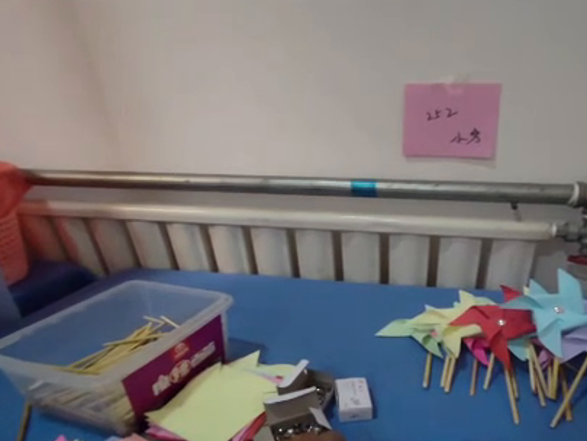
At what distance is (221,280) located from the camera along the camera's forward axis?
3.050 ft

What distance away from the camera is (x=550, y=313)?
1.552 ft

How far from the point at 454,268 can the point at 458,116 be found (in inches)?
13.15

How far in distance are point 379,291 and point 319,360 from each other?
10.13 inches

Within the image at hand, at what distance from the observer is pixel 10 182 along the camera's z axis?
943 mm

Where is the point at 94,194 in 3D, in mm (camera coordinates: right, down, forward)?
(-369, -62, 959)

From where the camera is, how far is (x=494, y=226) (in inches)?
27.36

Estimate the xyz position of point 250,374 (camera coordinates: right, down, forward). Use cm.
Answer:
(-4.6, 23.2, 51.4)

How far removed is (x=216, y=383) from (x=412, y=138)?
0.555m

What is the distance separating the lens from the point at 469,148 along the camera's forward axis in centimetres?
71.2

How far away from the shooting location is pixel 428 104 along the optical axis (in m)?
0.712

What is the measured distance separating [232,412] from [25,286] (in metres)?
0.764

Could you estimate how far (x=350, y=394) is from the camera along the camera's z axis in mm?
470

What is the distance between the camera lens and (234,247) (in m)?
0.914

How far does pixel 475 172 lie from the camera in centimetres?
72.0

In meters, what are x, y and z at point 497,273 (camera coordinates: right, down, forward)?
(0.358, 0.121, 0.745)
